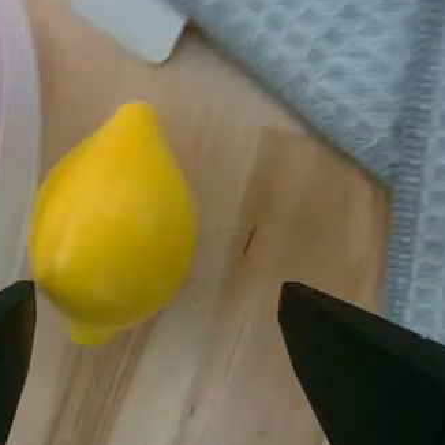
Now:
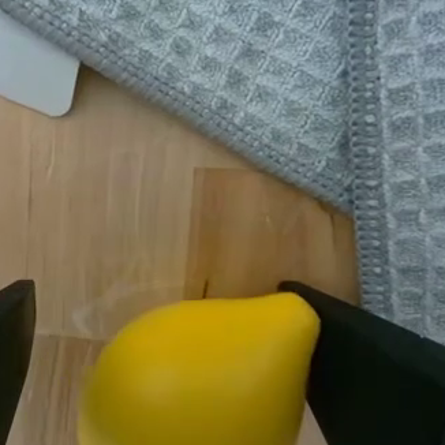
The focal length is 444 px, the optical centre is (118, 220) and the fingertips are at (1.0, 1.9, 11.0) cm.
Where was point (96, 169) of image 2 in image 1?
[180, 118]
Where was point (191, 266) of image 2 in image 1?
[243, 212]
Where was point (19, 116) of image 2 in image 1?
[122, 59]
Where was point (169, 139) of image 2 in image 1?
[247, 99]
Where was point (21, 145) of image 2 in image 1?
[119, 86]
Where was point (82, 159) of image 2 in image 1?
[168, 104]
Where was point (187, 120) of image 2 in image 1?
[267, 84]
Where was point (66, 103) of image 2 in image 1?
[165, 52]
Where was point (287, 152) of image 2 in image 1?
[347, 125]
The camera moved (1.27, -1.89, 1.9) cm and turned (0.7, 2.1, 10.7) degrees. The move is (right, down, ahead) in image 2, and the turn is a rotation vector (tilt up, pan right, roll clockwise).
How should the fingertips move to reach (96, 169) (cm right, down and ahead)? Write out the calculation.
Match in image 1: (180, 118)
Lens distortion: small
With the camera's turn undone = (180, 118) rotated by (-0.7, -2.1, -10.7) degrees = (144, 116)
Shift in y = 116 - 169 = -53 px
Pixels from centre = 116 - 220 = -104 px
Depth = (focal length * move down - pixels from centre * move ahead) / shift = (444 * (-1.89) - (-104) * 1.9) / (-53) = (-839.16 - (-197.6)) / (-53) = -641.56 / (-53) = 12.1 cm
Right of the camera = (x - centre x) * depth / focal length = (96 - 118) * 12.1 / 444 = -0.6 cm
Down from the camera = (y - centre y) * depth / focal length = (169 - 220) * 12.1 / 444 = -1.4 cm
Offset = (right, down, depth) - fingertips = (-0.6, -1.4, 12.1) - (1.0, 1.9, 11.0) = (-1.6, -3.3, 1.1) cm
Between the fingers? no
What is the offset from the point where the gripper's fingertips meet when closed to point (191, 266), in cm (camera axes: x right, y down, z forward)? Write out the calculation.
Match in image 1: (243, 212)
Lens distortion: small
With the camera's turn undone = (243, 212) rotated by (-0.7, -2.1, -10.7) degrees = (223, 196)
Shift in y = 196 - 266 = -70 px
Pixels from centre = 196 - 220 = -24 px
Depth = (focal length * move down - pixels from centre * move ahead) / shift = (444 * (-1.89) - (-24) * 1.9) / (-70) = (-839.16 - (-45.6)) / (-70) = -793.56 / (-70) = 11.3 cm
Right of the camera = (x - centre x) * depth / focal length = (191 - 118) * 11.3 / 444 = 1.9 cm
Down from the camera = (y - centre y) * depth / focal length = (266 - 220) * 11.3 / 444 = 1.2 cm
Offset = (right, down, depth) - fingertips = (1.9, 1.2, 11.3) - (1.0, 1.9, 11.0) = (0.9, -0.7, 0.3) cm
Between the fingers? maybe
